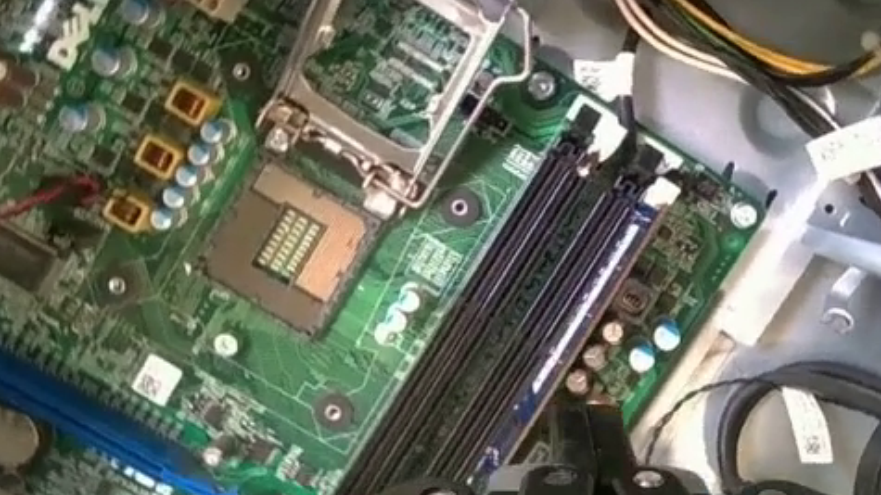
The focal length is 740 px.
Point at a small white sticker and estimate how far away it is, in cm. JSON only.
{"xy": [807, 421], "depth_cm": 22.9}
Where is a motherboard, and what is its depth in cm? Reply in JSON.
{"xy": [284, 256], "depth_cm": 21.8}
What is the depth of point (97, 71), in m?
0.202
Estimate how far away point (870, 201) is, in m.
0.223
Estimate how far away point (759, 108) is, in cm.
22.9
